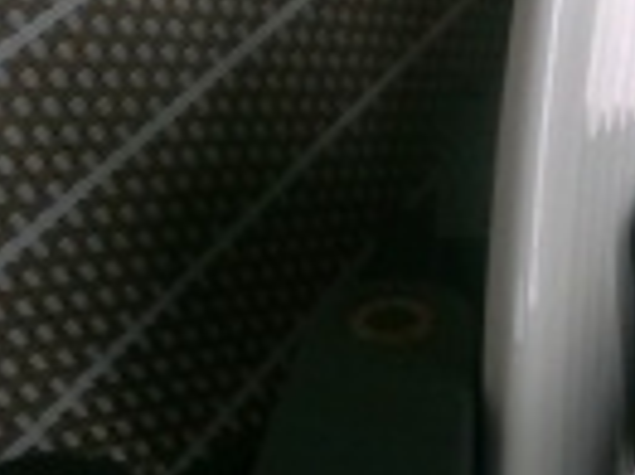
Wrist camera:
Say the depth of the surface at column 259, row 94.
I'd estimate 0.104 m.
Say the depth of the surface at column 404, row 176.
I'd estimate 0.102 m.
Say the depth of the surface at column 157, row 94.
I'd estimate 0.097 m.
